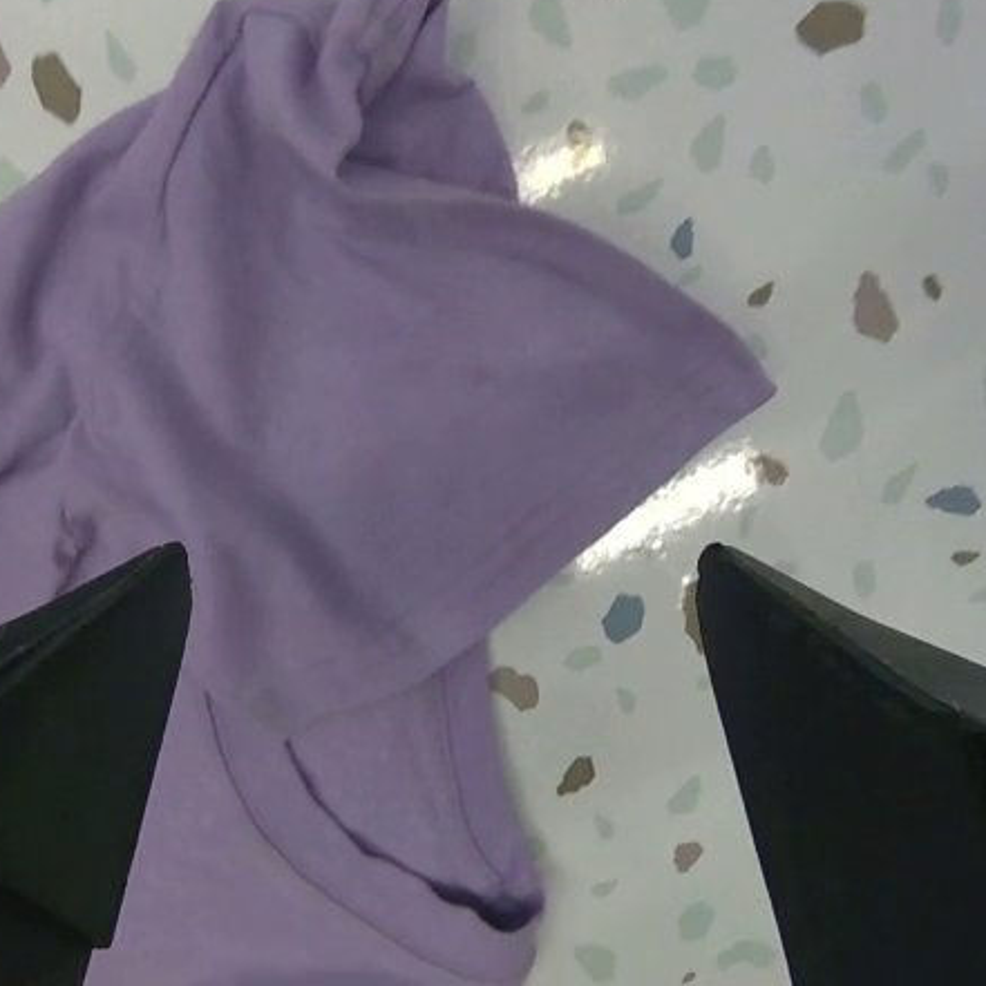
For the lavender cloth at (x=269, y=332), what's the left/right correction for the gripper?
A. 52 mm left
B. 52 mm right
A
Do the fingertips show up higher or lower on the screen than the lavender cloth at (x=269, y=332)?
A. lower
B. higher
A
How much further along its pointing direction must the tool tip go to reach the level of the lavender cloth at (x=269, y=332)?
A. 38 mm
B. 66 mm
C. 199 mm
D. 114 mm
D
